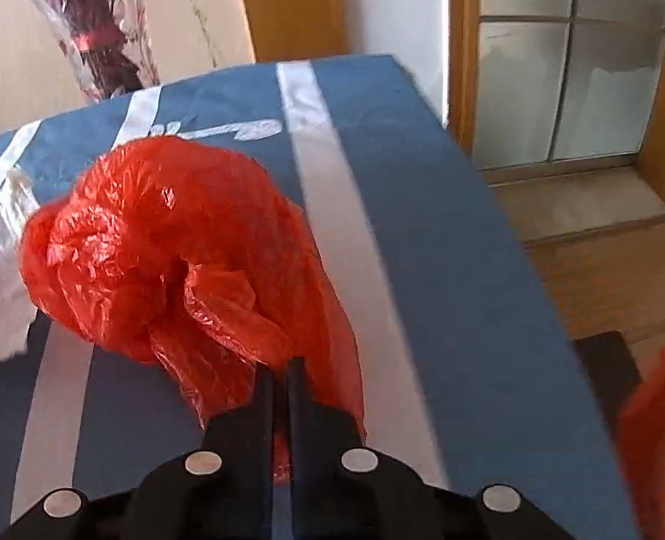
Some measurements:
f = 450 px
the red-orange plastic bag at <169, 251> to pixel <441, 499> dist:
3.6 inches
pixel <343, 468> to pixel <294, 50> dist:
29.9 inches
pixel <425, 100> to pixel <335, 235> dist:
6.1 inches
